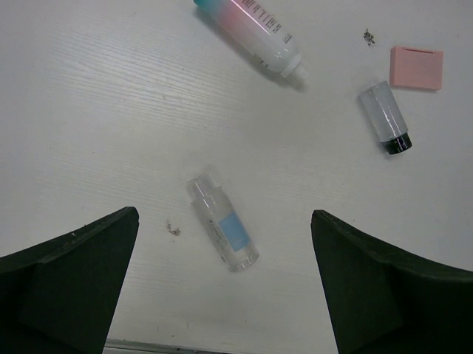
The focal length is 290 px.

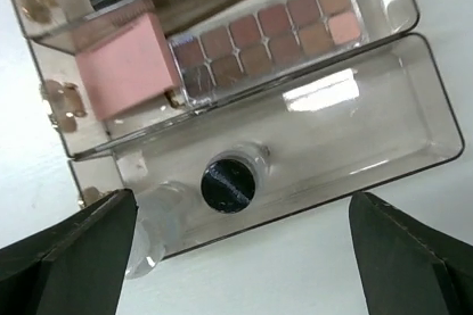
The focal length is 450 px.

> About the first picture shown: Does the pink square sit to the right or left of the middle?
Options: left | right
right
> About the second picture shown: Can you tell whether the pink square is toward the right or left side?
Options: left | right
left
